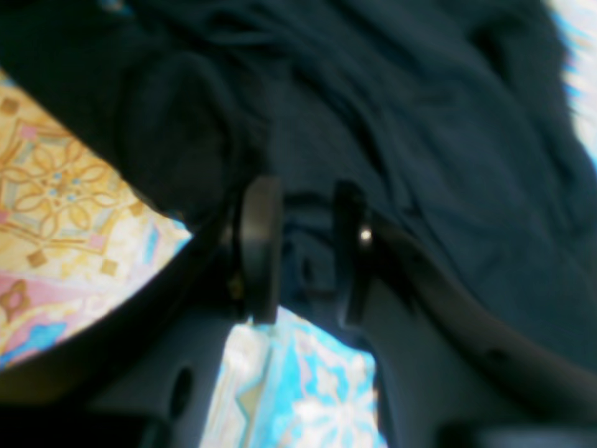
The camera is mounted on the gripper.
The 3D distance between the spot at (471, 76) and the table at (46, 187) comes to 24.7 centimetres.
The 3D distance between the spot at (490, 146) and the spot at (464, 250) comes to 6.9 centimetres.
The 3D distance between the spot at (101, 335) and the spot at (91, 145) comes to 15.0 centimetres.
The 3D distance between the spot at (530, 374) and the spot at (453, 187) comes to 17.5 centimetres.
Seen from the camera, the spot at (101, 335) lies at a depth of 5.7 centimetres.
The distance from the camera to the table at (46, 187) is 17.1 centimetres.
